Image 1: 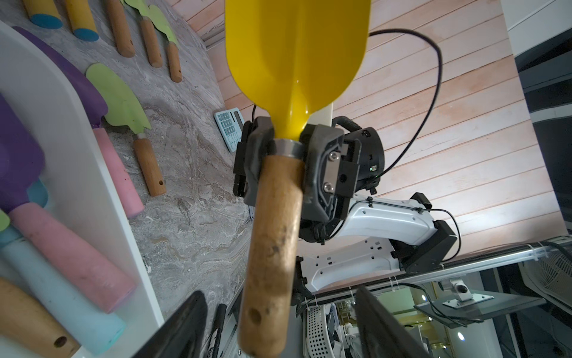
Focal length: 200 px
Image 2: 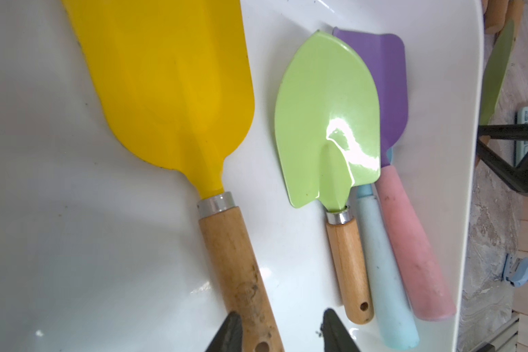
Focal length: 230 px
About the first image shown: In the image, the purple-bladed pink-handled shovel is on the left.
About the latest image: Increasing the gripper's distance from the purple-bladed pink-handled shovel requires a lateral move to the left.
